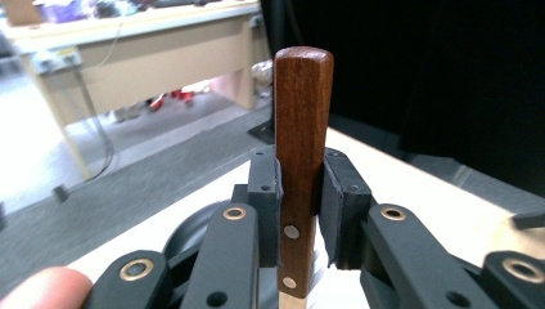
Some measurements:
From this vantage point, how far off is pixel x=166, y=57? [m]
1.619 m

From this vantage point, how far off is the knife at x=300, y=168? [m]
0.091 m

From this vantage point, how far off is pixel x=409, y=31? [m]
1.105 m

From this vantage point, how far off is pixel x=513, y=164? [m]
1.066 m

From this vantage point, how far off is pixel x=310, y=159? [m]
0.089 m

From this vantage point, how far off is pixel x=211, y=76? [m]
1.894 m

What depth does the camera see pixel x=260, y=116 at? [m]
2.089 m

